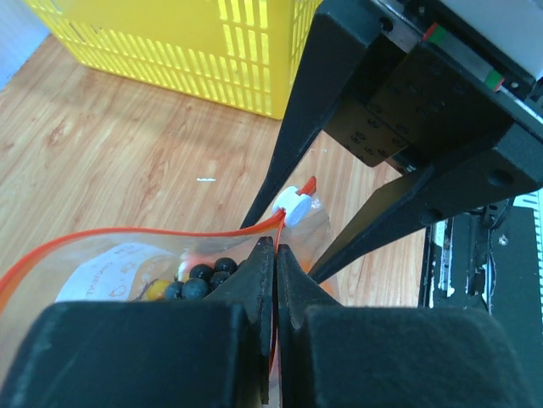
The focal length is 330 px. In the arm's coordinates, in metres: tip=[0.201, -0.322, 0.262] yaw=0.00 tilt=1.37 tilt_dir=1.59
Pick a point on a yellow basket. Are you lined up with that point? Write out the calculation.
Yellow basket: pixel (231, 53)
Going straight down, the gripper lands at: (294, 329)
Gap right in the image ≈ -0.070 m
Gap up in the image ≈ 0.286 m
Image right, in the arm's axes = (cos(yaw), sin(yaw)) = (cos(0.00), sin(0.00)) = (1.000, 0.000)
Image up, in the arm's axes = (-sin(yaw), cos(yaw)) = (0.000, 1.000)
Move = gap right × image right + gap up × image up = -0.070 × (1.000, 0.000) + 0.286 × (0.000, 1.000) = (-0.070, 0.286) m
Target = tip + move = (0.201, -0.322) + (-0.070, 0.286) = (0.131, -0.036) m
Length of the move = √((-0.070)² + 0.286²) = 0.294 m
Lined up (within 0.02 m)? 0.294 ≥ 0.02, so no
